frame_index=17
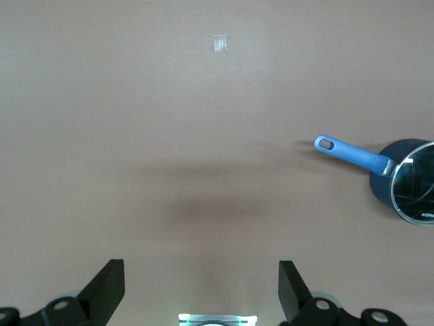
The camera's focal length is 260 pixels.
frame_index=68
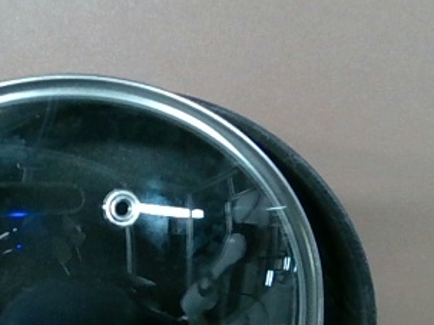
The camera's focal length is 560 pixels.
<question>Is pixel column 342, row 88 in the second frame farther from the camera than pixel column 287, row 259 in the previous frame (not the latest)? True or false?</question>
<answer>false</answer>
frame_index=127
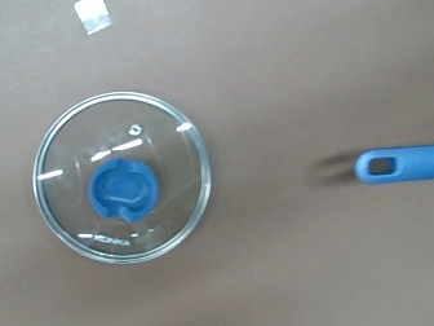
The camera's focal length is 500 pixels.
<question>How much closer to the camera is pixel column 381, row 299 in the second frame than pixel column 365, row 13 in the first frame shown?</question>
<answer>22.6 centimeters</answer>
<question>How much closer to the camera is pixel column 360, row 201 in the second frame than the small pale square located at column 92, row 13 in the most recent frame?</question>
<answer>18.7 centimeters</answer>
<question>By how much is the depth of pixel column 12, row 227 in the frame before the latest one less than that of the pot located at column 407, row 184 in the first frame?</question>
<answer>39.0 centimeters</answer>
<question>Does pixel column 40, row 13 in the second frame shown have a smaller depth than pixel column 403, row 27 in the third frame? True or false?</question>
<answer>true</answer>
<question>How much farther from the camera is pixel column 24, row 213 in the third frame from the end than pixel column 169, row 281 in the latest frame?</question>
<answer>8.2 centimeters</answer>
